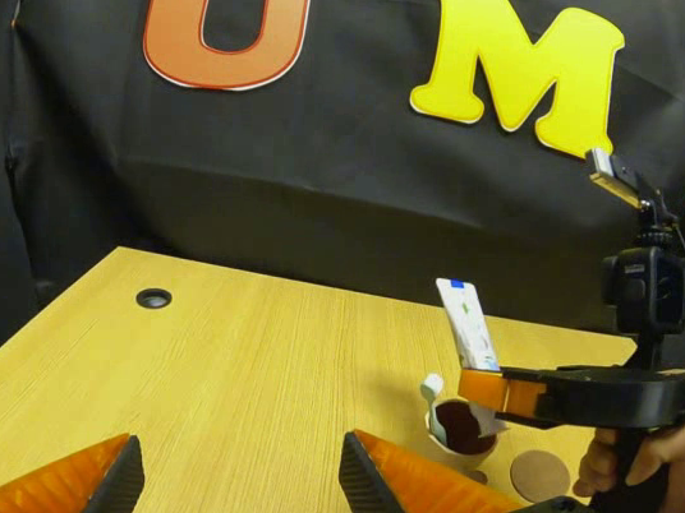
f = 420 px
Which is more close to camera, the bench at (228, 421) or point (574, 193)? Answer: The bench at (228, 421)
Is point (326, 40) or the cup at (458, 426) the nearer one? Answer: The cup at (458, 426)
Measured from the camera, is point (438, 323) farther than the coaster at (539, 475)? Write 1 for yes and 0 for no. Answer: 1
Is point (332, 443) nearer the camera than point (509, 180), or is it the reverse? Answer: Point (332, 443)
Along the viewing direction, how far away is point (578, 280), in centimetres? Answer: 65.0 cm
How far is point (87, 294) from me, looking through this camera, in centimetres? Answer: 50.4 cm
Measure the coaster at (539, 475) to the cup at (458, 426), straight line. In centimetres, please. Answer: 16.7 cm
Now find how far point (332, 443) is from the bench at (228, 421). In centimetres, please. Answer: 11.1 cm
